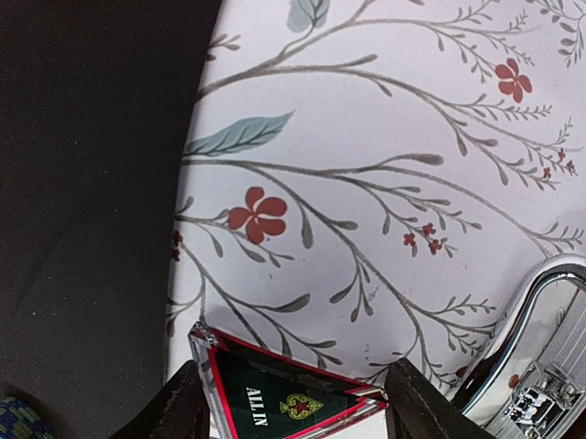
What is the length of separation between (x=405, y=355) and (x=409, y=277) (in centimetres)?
2.9

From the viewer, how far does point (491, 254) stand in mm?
86

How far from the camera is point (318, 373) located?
0.09 meters

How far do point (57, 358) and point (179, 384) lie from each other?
0.07 meters

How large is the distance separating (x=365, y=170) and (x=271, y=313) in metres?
0.05

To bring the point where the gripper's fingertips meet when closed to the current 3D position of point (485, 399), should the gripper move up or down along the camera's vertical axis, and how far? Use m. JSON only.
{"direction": "down", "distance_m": 0.023}

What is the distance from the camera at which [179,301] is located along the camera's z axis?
89 millimetres

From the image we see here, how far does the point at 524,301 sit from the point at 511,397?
52mm

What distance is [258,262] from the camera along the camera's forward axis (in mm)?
87

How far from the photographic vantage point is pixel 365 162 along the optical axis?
0.08 metres

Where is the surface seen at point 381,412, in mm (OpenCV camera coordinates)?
(32, 72, 97)

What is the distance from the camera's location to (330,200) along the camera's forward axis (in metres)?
0.08

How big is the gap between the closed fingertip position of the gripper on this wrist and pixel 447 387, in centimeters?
5.7

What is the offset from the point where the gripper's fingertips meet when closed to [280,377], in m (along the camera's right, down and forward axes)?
(-0.006, -0.003, -0.005)

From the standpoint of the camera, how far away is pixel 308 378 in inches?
3.53

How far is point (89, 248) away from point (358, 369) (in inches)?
3.79

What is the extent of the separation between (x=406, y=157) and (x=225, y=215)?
52 millimetres

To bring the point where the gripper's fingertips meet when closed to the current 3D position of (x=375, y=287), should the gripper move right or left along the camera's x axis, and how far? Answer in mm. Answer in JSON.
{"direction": "right", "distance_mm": 22}

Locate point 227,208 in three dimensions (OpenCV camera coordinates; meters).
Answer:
(-0.018, -0.003, 0.084)

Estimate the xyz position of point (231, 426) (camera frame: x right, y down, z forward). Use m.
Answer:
(-0.022, 0.074, 0.092)

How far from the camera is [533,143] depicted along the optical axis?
0.258 ft

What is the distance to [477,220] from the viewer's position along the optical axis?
0.275 feet
